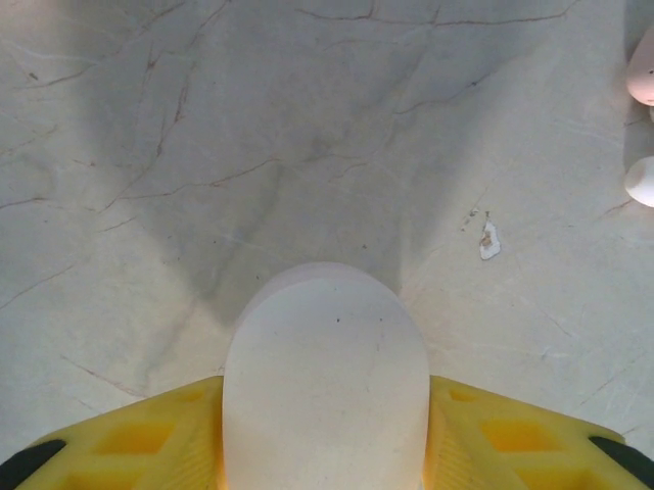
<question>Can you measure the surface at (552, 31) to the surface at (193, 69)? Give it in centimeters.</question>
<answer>8.3 centimeters</answer>
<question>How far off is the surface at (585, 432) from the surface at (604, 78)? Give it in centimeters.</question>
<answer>8.2 centimeters</answer>
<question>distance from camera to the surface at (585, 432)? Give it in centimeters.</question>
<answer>6.2 centimeters</answer>
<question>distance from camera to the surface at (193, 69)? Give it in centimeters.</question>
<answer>8.8 centimeters</answer>
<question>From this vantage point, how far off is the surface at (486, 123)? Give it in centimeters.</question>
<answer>9.5 centimeters</answer>
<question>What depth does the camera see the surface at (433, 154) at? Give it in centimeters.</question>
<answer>9.6 centimeters</answer>
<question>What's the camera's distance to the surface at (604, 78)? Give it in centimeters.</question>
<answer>9.6 centimeters</answer>
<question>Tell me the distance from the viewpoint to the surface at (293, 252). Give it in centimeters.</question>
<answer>9.7 centimeters</answer>
